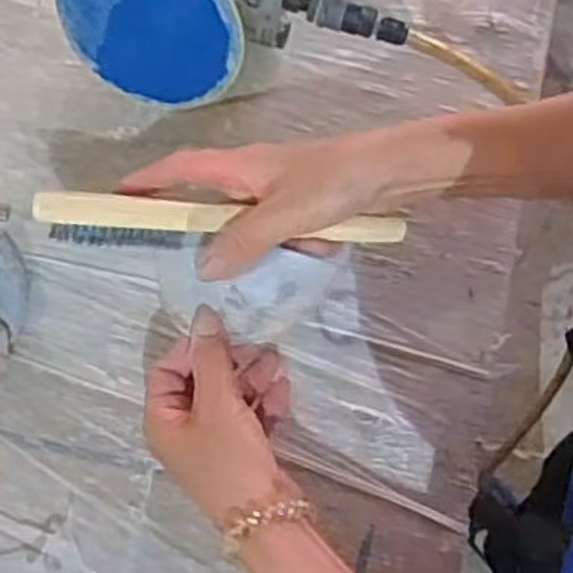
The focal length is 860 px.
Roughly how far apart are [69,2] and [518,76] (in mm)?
296

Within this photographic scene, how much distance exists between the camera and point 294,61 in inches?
23.13

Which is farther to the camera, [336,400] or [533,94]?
[533,94]

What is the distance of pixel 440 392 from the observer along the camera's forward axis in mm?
521

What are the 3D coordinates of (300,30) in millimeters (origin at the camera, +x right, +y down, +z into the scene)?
(10, -174, 591)

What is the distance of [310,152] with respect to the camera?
455 millimetres

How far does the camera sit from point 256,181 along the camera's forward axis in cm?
46.8

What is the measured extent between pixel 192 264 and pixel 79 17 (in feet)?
0.586

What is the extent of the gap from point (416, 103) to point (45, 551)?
14.28 inches

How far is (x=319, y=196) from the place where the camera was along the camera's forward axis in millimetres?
452

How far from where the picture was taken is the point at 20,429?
51.6cm

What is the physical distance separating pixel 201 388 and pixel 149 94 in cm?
22.6

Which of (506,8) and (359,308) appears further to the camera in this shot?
(506,8)

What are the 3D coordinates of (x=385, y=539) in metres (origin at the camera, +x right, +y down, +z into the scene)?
(0.057, 0.146, 0.494)

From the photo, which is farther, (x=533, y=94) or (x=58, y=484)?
(x=533, y=94)

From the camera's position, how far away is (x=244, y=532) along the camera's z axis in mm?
397

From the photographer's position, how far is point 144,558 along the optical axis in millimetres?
491

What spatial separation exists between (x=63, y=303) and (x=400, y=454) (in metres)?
0.226

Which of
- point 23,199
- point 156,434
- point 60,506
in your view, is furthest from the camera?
point 23,199

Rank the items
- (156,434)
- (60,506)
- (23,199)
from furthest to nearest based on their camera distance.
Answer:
(23,199)
(60,506)
(156,434)

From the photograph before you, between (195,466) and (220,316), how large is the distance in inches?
3.44

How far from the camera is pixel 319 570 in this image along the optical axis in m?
0.394

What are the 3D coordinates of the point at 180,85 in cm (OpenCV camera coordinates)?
(-6.8, -12.9, 56.2)
